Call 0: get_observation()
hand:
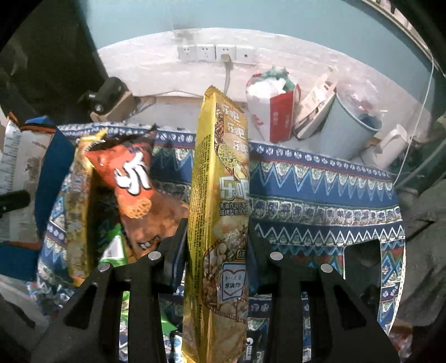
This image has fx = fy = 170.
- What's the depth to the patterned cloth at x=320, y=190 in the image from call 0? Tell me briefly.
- Looks like 8.1 in.
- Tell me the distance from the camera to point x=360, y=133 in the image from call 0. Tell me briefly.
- It's 17.5 in away.
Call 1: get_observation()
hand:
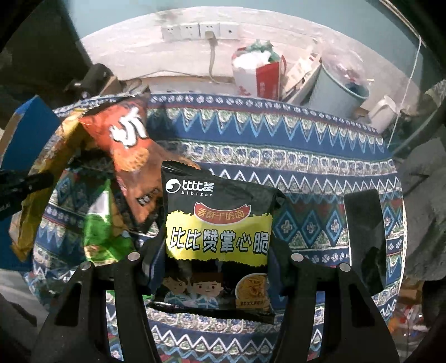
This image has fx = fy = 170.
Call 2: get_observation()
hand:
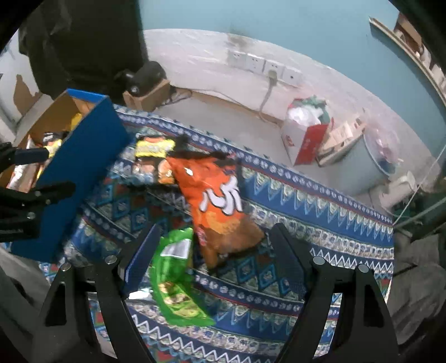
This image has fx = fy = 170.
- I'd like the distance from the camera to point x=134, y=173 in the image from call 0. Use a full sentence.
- The camera is 6.0 in from point x=134, y=173 in the image from call 0.
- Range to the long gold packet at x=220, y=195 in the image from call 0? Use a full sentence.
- The camera is 3.8 in from the long gold packet at x=220, y=195 in the image from call 0.
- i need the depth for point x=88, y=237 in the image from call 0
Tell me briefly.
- That's 6.6 in.
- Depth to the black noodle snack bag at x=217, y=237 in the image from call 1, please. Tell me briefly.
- 3.6 in from the camera.
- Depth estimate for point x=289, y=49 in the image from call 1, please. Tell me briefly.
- I'd estimate 20.4 in.
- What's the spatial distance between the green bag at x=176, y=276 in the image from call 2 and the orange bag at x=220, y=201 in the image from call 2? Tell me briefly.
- ~4.1 in
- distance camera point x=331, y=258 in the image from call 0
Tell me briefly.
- Looks like 6.8 in.
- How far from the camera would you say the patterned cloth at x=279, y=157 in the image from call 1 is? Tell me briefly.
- I'd estimate 8.3 in.
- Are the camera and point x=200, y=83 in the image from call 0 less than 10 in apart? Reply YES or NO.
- NO
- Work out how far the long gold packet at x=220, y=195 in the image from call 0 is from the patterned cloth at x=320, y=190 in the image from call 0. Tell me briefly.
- About 7.0 in, straight-line.
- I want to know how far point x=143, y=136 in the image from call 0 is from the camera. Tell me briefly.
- Estimated at 7.4 in.
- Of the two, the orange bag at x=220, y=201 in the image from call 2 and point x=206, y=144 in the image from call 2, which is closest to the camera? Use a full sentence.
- The nearer one is the orange bag at x=220, y=201 in the image from call 2.
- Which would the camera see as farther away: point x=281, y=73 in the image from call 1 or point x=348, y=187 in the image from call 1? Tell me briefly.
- Point x=281, y=73 in the image from call 1, I'd say.
